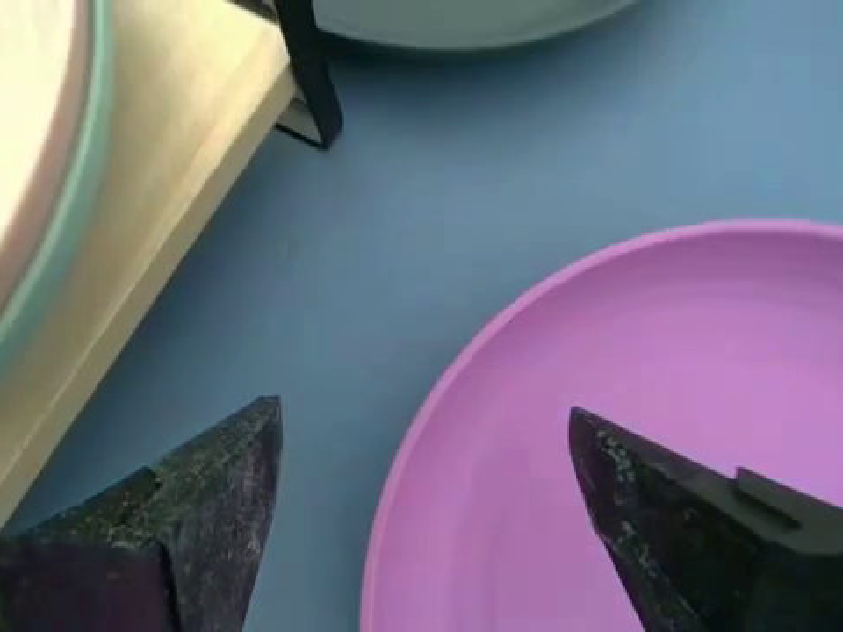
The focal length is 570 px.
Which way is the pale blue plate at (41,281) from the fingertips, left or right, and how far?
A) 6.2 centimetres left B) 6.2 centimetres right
A) 6.2 centimetres left
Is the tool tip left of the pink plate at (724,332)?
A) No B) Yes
B) Yes
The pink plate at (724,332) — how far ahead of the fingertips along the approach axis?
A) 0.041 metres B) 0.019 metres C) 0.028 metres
A) 0.041 metres
